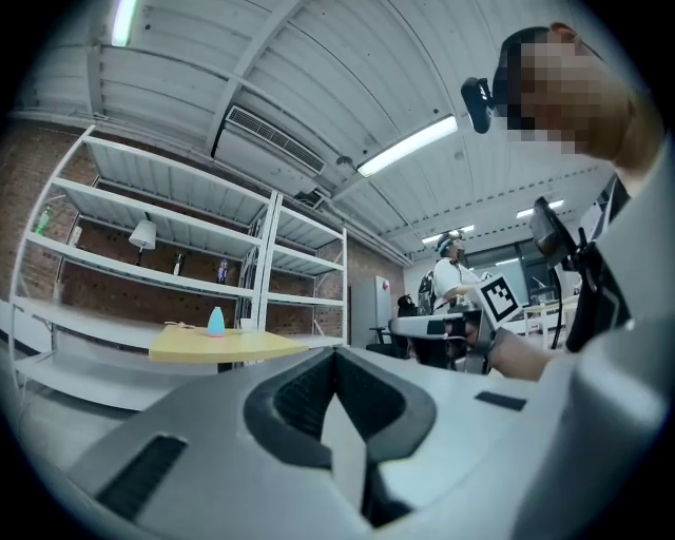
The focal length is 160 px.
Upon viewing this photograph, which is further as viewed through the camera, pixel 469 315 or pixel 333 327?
pixel 333 327

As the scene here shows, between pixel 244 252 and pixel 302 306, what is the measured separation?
106.6 centimetres

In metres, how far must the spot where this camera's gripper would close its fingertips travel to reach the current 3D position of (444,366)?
0.197

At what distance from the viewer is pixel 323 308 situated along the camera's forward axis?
242.1cm

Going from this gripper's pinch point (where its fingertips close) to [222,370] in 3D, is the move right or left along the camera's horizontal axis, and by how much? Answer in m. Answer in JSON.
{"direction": "left", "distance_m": 0.564}

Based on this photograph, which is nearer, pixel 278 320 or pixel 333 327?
pixel 278 320

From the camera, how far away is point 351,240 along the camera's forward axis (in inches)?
131.62

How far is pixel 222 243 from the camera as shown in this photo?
124.4cm

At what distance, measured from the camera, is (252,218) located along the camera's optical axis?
63.25 inches

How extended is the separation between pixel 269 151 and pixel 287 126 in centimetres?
37.8

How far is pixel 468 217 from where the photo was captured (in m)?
2.954

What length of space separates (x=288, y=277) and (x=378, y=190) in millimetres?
2040

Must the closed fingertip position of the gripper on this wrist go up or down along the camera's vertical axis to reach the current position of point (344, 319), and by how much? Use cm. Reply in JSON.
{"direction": "down", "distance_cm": 50.0}

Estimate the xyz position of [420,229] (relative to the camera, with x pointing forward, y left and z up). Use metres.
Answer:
(3.330, -1.889, 0.937)

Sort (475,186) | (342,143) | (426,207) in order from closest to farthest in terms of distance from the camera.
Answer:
1. (342,143)
2. (475,186)
3. (426,207)

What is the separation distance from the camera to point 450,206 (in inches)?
106.46

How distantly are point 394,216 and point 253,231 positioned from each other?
277.4cm

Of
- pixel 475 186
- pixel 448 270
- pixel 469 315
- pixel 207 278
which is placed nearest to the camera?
pixel 469 315

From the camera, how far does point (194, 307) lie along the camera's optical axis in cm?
122.6

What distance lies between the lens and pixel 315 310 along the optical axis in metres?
2.182

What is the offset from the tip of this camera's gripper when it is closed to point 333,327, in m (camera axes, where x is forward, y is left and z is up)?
(2.387, 0.065, -0.875)

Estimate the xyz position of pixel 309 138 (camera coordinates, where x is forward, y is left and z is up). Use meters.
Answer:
(1.631, 0.344, 1.639)

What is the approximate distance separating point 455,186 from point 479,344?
316.4cm

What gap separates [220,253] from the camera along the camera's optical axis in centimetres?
145.6

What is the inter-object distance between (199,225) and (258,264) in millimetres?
527

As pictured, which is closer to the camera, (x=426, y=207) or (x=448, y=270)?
(x=448, y=270)

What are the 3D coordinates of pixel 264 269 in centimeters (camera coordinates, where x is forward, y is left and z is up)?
(122.1, 59.1, 0.8)
